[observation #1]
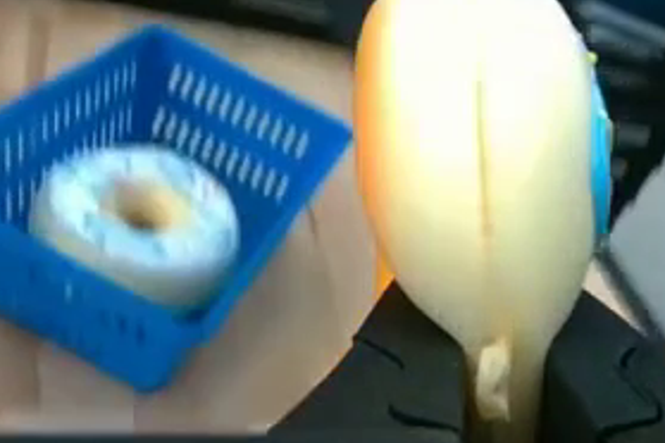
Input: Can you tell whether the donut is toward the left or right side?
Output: Left
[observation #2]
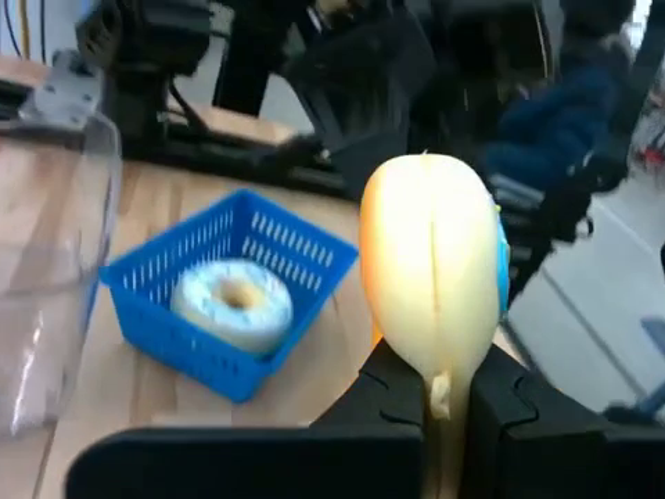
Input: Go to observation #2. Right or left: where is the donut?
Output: Left
